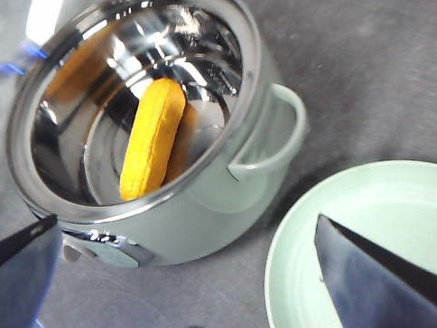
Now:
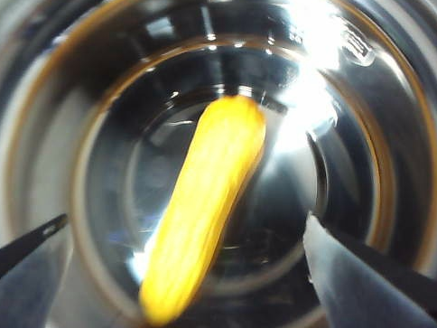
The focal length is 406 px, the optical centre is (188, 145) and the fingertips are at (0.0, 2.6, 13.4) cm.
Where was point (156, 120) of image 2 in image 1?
[128, 115]
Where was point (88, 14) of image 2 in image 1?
[72, 51]
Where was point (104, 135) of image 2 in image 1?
[101, 124]
